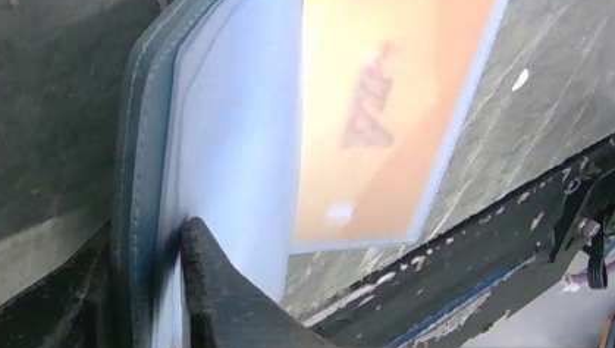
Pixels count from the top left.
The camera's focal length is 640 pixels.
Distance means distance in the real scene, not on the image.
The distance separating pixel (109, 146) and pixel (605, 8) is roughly 0.240 metres.
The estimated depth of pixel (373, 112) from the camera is 0.189 metres.
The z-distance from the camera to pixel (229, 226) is 0.169 metres.
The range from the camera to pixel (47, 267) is 0.151 metres.
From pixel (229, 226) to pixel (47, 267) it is 0.048 metres.
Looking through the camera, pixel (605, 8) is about 0.298 metres away.
